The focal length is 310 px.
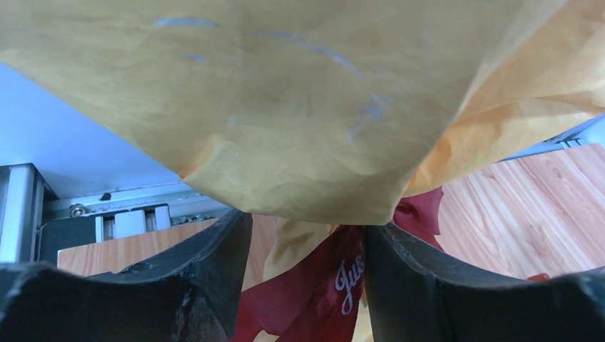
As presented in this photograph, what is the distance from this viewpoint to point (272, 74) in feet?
0.22

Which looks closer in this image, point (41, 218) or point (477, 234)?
point (41, 218)

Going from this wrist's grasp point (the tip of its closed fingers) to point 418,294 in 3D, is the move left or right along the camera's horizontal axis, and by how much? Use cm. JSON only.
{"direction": "right", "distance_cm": 2.7}

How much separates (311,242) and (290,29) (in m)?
0.09

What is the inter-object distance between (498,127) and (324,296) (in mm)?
88

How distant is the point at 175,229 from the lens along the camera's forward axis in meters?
0.24

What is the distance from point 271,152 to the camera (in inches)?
3.16

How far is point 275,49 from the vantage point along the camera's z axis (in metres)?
0.06

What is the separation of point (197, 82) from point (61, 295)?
0.05 meters

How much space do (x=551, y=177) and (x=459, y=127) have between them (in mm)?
426

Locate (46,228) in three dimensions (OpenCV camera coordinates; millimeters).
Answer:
(-197, 41, 229)

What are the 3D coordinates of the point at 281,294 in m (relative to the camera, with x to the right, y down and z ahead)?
(-0.012, 0.052, 0.134)

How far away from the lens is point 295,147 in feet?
0.26

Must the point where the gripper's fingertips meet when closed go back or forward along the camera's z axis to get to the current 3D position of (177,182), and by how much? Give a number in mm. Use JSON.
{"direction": "forward", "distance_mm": 140}

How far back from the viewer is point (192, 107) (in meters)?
0.07

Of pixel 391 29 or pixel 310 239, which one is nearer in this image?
pixel 391 29

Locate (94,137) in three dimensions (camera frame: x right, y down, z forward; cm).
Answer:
(-15.9, -2.7, 22.8)

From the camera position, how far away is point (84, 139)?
0.23 meters

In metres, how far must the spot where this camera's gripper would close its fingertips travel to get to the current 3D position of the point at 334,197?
0.07

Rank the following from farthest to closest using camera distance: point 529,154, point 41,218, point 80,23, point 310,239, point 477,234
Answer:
1. point 529,154
2. point 477,234
3. point 41,218
4. point 310,239
5. point 80,23

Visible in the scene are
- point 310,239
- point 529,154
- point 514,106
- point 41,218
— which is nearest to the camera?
point 514,106

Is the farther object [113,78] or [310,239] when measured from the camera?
[310,239]

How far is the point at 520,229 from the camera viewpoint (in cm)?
33.8

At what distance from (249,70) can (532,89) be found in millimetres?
72

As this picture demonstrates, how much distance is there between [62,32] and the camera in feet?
0.20

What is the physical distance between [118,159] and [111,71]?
0.726ft

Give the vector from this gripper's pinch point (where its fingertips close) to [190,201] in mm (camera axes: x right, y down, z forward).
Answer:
(-103, 7, 124)
